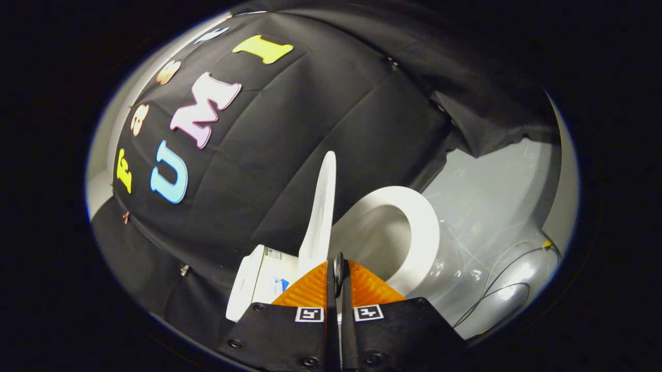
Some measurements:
| pixel column 316, row 176 distance from lens | 71.1 centimetres |
| distance camera to pixel column 432, row 175 | 79.0 centimetres |
| 3D distance between pixel column 265, row 220 and pixel column 261, row 243 | 15.8 centimetres |
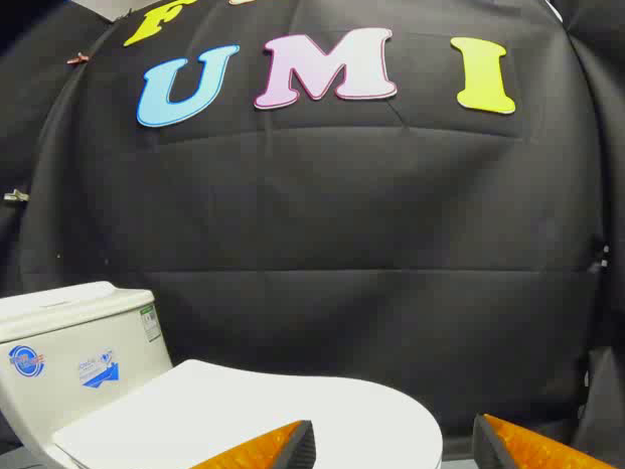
| pixel column 535, row 323 distance from lens | 65.2 centimetres |
| distance camera to pixel column 160, row 155 | 81.4 centimetres |
| 3D distance between pixel column 364, row 48 and pixel column 160, row 155 | 62.2 centimetres |
